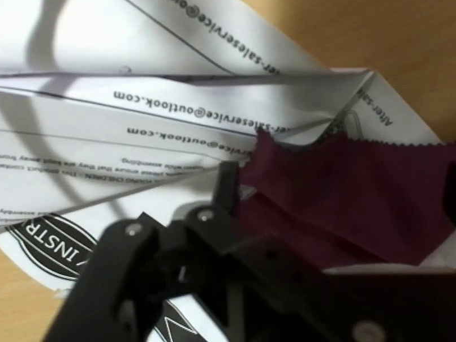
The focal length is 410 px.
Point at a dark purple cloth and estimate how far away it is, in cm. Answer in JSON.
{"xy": [348, 199], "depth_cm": 20.3}
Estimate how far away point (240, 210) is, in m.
0.206
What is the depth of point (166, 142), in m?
0.200
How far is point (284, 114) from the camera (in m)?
0.195
